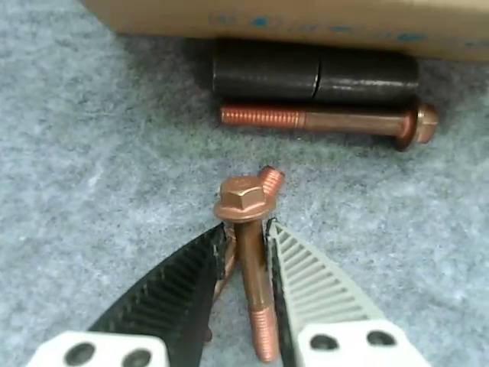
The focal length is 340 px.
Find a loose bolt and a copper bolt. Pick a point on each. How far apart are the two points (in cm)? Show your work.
Loose bolt: pixel (328, 121), depth ≈ 12.2 cm
Copper bolt: pixel (250, 261), depth ≈ 12.1 cm
Gap across the image ≈ 5.6 cm
Depth gap = 12.2 − 12.1 = 0.1 cm
Straight-line distance = √(gap across the image² + depth gap²) = √(5.6² + 0.1²) = 5.6 cm
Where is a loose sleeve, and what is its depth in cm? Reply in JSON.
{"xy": [313, 73], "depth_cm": 11.2}
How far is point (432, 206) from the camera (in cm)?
13.9
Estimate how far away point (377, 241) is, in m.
0.139
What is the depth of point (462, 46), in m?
0.108
